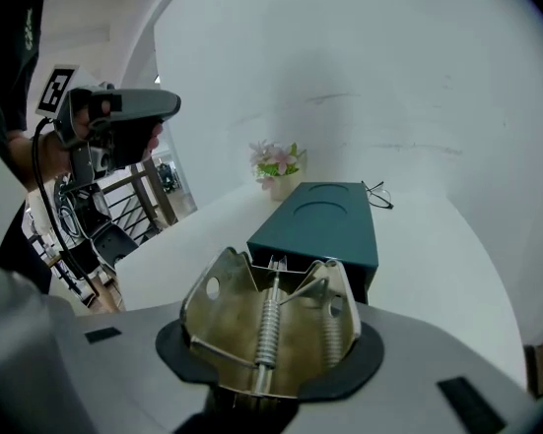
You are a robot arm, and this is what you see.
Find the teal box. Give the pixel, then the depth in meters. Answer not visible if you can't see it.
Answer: 323,221, 0.207 m
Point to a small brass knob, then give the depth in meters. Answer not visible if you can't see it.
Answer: not visible
